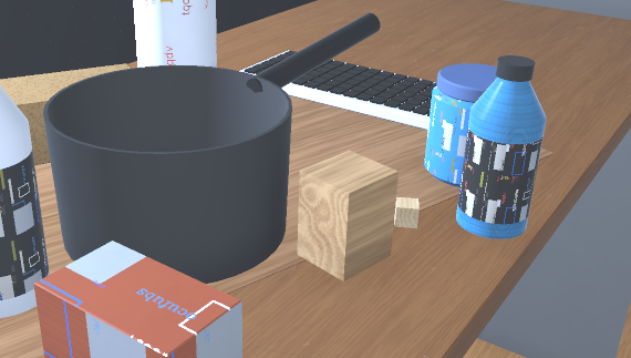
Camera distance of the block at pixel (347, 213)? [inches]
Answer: 22.4 inches
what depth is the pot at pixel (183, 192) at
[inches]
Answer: 21.3 inches
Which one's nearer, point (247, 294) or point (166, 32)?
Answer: point (247, 294)
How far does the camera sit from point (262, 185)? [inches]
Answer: 22.9 inches
